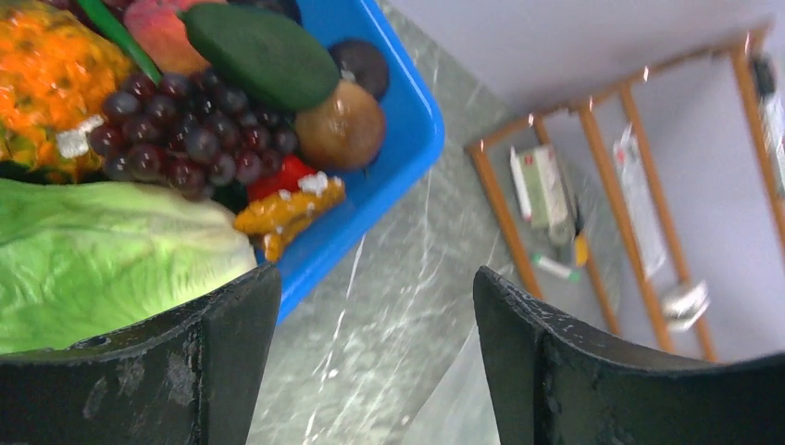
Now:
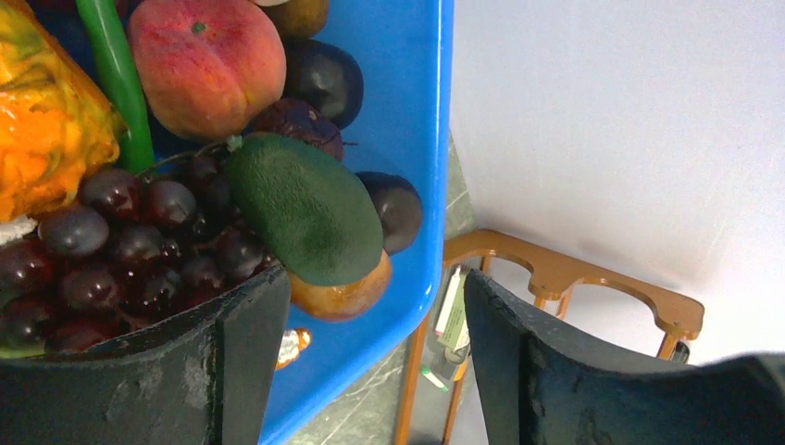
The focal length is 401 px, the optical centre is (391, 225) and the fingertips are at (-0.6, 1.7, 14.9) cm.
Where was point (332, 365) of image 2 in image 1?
[365, 197]
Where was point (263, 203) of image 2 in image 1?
[211, 41]
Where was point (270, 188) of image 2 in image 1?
[210, 29]
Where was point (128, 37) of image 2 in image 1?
[123, 24]
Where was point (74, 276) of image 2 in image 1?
[128, 123]
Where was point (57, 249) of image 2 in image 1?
[116, 115]
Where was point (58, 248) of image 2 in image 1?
[116, 114]
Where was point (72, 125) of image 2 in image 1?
[93, 45]
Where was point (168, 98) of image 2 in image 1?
[158, 46]
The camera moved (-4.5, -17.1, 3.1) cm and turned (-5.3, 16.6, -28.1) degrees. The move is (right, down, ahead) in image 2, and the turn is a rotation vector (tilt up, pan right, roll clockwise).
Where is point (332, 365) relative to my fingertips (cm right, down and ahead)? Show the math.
In image 1: (365, 197)
Lens distortion: small
Without the rotation = (365, 197) rotated by (5.3, -16.6, 28.1) degrees = (274, 119)
Shift in y = 119 − 365 = -246 px
Pixels from centre = 119 − 225 = -106 px
Depth = (focal length × move down − pixels from centre × move ahead) ÷ shift = (401 × (-17.1) − (-106) × 3.1) ÷ (-246) = (-6857.1 − (-328.6)) ÷ (-246) = -6528.5 ÷ (-246) = 26.5 cm
Right of the camera = (x − centre x) × depth ÷ focal length = (332 − 391) × 26.5 ÷ 401 = -3.9 cm
Down from the camera = (y − centre y) × depth ÷ focal length = (365 − 225) × 26.5 ÷ 401 = 9.3 cm
Offset = (right, down, depth) − fingertips = (-3.9, 9.3, 26.5) − (-0.6, 1.7, 14.9) = (-3.3, 7.6, 11.6) cm
Between the fingers? no
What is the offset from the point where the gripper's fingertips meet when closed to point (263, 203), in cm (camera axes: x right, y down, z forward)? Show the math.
In image 1: (211, 41)
Lens distortion: small
Without the rotation = (211, 41) rotated by (5.3, -16.6, 28.1) degrees = (188, -151)
Shift in y = -151 − 203 = -354 px
Pixels from centre = -151 − 225 = -376 px
Depth = (focal length × move down − pixels from centre × move ahead) ÷ shift = (401 × (-17.1) − (-376) × 3.1) ÷ (-354) = (-6857.1 − (-1165.6)) ÷ (-354) = -5691.5 ÷ (-354) = 16.1 cm
Right of the camera = (x − centre x) × depth ÷ focal length = (263 − 391) × 16.1 ÷ 401 = -5.1 cm
Down from the camera = (y − centre y) × depth ÷ focal length = (203 − 225) × 16.1 ÷ 401 = -0.9 cm
Offset = (right, down, depth) − fingertips = (-5.1, -0.9, 16.1) − (-0.6, 1.7, 14.9) = (-4.5, -2.6, 1.2) cm
Between the fingers? no
